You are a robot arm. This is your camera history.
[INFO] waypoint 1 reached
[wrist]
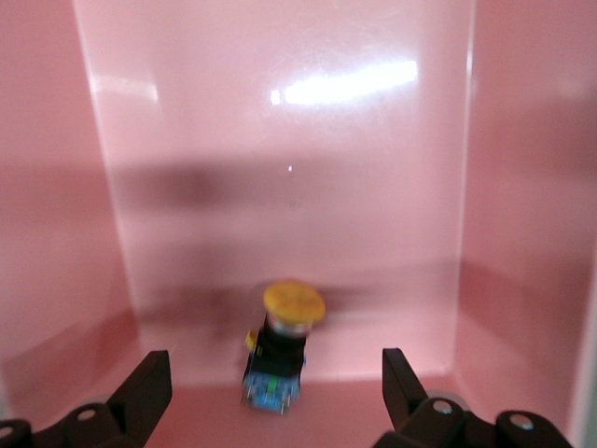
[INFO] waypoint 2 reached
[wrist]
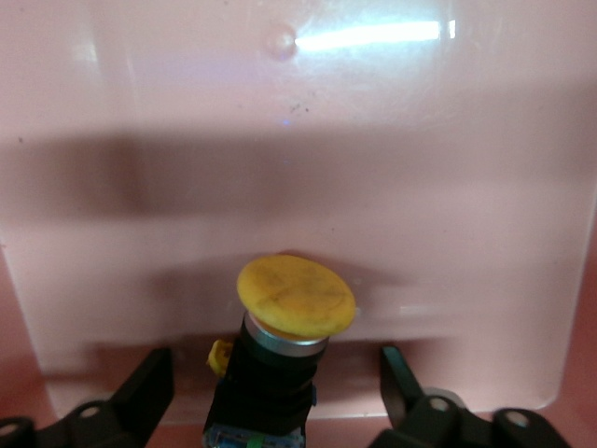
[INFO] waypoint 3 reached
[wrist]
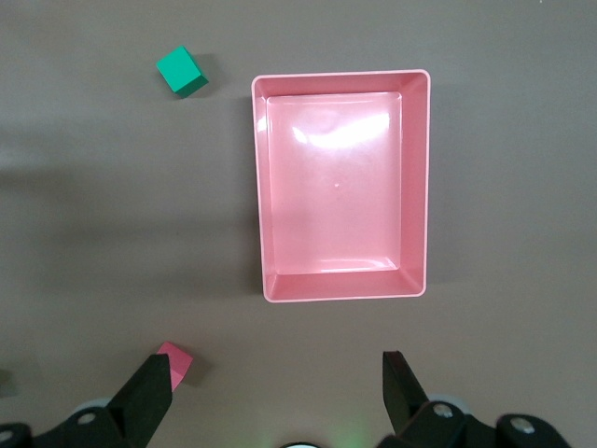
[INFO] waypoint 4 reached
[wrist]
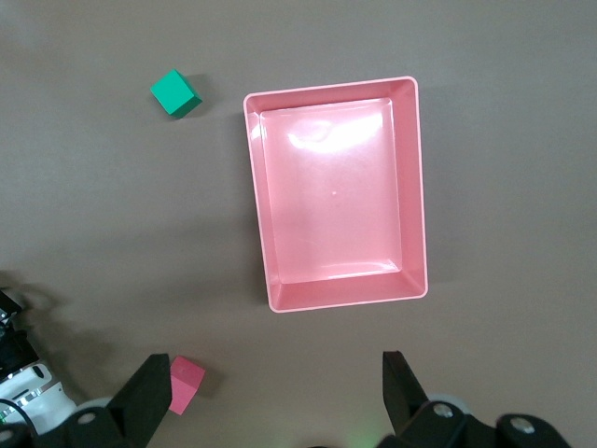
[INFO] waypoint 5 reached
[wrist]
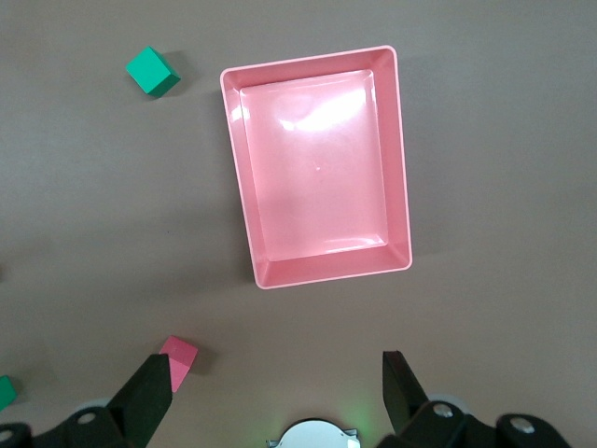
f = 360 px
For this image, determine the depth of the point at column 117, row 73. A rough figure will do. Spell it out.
Fifty-seven centimetres.
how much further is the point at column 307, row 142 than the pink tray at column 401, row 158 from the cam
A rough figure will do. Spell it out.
Nine centimetres.
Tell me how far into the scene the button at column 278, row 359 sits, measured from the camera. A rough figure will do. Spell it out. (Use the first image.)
Twenty-two centimetres.
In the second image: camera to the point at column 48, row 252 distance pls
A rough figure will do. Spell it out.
Fourteen centimetres.
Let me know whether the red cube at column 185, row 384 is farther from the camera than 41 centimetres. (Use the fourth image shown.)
Yes.
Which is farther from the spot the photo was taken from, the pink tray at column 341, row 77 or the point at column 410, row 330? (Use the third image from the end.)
The point at column 410, row 330.
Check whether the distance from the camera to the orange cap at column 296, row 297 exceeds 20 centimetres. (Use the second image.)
No.
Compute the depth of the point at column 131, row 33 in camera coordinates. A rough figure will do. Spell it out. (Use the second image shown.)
Eleven centimetres.
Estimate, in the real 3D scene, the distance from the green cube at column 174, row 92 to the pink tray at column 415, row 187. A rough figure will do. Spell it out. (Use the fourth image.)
Thirty-nine centimetres.
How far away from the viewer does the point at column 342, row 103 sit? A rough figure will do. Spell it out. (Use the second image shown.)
Twelve centimetres.
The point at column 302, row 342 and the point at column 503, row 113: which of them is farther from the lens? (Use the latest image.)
The point at column 302, row 342.
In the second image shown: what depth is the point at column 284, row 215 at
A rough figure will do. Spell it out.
Thirteen centimetres.
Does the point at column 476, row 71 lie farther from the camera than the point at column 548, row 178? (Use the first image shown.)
Yes.
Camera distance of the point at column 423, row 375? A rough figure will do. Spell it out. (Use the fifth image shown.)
Seventy-one centimetres.
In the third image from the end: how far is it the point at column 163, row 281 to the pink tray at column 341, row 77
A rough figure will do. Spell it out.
Forty-five centimetres.
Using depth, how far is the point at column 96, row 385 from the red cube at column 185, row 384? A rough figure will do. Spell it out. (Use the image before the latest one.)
Twenty centimetres.
